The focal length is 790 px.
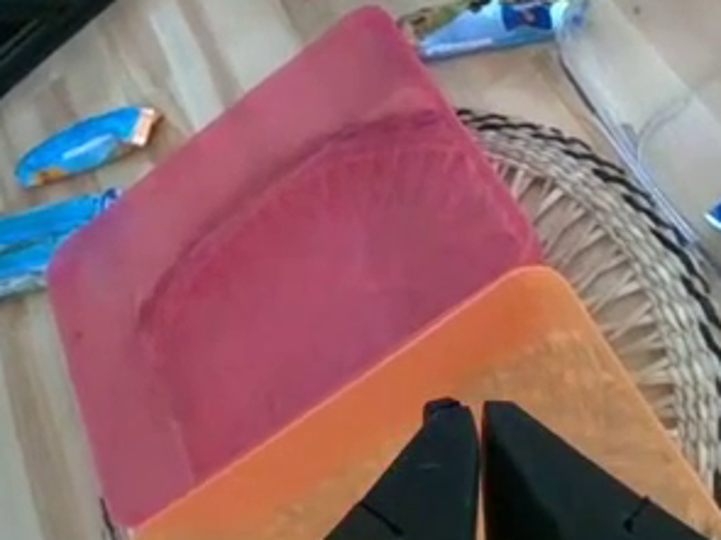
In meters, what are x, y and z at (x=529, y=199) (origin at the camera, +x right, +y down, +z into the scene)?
(0.091, -0.038, 0.427)

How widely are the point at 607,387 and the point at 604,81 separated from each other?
172 millimetres

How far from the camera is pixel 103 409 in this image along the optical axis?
44.4cm

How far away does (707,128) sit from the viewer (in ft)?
1.302

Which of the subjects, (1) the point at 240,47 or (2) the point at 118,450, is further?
(1) the point at 240,47

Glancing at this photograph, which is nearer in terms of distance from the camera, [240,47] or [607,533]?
[607,533]

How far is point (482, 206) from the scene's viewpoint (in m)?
0.438

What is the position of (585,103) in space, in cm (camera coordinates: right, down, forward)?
(12.4, -9.1, 43.6)

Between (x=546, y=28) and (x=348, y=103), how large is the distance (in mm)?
124

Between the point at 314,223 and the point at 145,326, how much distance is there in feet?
0.435

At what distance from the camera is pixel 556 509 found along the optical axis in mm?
72

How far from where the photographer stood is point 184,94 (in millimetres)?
592

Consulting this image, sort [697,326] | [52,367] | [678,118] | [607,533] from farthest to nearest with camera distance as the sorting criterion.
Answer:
[52,367] → [678,118] → [697,326] → [607,533]

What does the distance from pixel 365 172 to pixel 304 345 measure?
110mm

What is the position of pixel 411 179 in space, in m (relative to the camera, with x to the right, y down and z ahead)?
(0.031, -0.052, 0.466)

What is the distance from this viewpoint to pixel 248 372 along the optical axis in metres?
0.476

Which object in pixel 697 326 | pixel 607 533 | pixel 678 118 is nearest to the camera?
pixel 607 533

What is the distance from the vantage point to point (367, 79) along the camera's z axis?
47.7 centimetres

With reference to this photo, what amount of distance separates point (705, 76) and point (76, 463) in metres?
0.441

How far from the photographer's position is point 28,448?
54.7cm

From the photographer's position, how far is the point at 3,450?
0.556 meters

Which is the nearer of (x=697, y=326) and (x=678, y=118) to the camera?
(x=697, y=326)

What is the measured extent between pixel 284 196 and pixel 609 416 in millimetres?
245
